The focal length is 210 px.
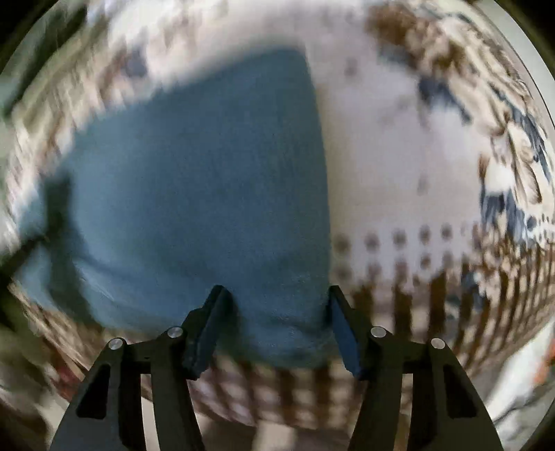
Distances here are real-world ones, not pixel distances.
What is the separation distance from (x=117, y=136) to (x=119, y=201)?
0.093m

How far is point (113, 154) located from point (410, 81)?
0.343 metres

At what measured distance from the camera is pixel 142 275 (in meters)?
0.177

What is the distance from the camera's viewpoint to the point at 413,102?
14.5cm

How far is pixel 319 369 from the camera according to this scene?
0.169 metres

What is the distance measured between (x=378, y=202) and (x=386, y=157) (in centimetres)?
4.0

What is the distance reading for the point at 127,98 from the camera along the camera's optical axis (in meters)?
0.193

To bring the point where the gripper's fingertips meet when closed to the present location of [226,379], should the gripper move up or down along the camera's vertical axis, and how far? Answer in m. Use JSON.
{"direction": "down", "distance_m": 0.119}

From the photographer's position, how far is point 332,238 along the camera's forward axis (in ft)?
0.542

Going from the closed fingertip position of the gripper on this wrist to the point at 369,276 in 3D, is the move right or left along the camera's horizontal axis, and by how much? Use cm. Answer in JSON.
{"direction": "right", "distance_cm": 7.4}

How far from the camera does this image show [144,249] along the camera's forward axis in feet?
0.576

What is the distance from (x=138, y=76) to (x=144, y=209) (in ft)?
0.694

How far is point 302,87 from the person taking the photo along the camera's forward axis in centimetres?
15.2

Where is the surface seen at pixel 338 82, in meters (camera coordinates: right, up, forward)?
(0.057, 0.141, 0.156)

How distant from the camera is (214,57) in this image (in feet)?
0.558

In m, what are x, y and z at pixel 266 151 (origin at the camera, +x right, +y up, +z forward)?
(-0.008, 0.063, 0.153)

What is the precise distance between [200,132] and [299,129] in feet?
0.284

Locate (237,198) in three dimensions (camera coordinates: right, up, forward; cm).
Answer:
(-3.0, 2.7, 15.8)

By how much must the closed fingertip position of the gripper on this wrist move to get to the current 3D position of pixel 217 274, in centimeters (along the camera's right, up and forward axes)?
(-4.7, 0.6, 3.1)

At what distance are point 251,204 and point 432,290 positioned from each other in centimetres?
17.2

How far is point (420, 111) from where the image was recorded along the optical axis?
0.145 metres

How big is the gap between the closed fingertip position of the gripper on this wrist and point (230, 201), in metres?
0.078
